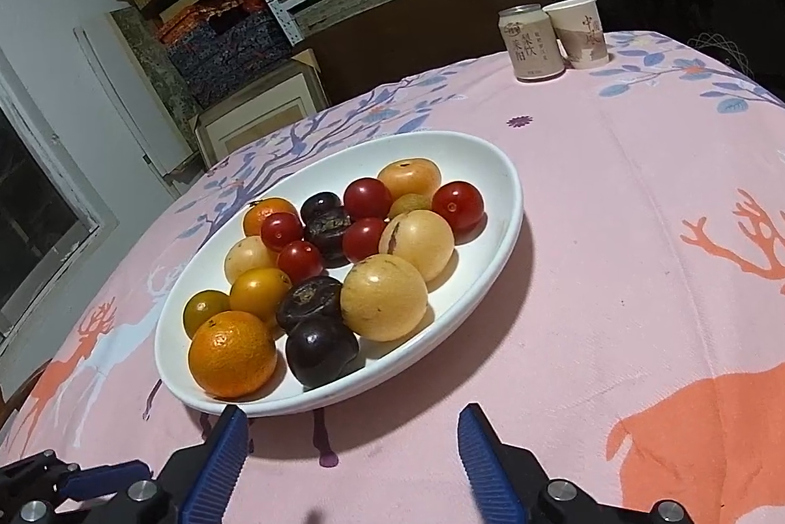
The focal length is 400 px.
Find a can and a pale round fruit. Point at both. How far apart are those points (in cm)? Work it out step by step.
Can: pixel (527, 30), depth: about 34.2 cm
Pale round fruit: pixel (383, 292), depth: about 17.2 cm
Gap across the image: about 35.7 cm
Depth gap = 34.2 - 17.2 = 17.0 cm
Total distance = sqrt(gap across the image^2 + depth gap^2) = sqrt(35.7^2 + 17.0^2) = 39.5 cm
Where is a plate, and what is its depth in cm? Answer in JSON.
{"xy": [462, 157], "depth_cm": 25.8}
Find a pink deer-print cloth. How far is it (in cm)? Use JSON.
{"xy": [672, 333], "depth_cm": 12.8}
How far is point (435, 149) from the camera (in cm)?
28.2
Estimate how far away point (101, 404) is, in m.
0.29
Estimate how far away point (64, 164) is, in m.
1.15
